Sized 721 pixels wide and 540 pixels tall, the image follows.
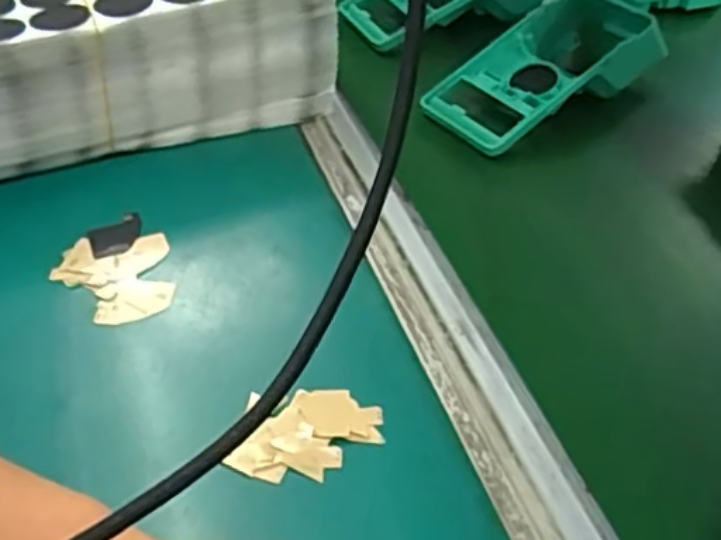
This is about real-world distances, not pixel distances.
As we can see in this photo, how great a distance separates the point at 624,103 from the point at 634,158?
0.229 ft

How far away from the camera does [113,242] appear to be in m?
0.49

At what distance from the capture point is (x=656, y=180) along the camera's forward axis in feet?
1.72

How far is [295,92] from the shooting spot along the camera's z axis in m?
0.57

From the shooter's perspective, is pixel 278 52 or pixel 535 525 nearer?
pixel 535 525

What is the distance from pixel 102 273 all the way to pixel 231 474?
0.16m

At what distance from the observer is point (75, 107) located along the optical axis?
516 mm

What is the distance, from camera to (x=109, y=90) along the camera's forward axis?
0.52m

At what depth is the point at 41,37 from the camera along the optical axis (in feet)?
1.60

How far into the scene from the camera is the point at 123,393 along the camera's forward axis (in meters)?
0.41

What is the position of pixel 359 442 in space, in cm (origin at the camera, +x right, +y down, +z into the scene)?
(0.0, 8.1, 37.8)

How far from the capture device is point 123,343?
430 millimetres

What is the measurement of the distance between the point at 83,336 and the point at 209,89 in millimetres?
197

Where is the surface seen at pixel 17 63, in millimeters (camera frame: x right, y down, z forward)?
(-195, -118, 480)

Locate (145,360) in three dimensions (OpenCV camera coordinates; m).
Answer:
(-0.109, 0.047, 0.423)

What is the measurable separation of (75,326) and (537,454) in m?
0.25

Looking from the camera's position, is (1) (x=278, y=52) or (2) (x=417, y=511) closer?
(2) (x=417, y=511)

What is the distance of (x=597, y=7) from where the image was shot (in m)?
0.63

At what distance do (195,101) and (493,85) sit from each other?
0.697ft

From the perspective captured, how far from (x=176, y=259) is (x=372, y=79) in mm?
243
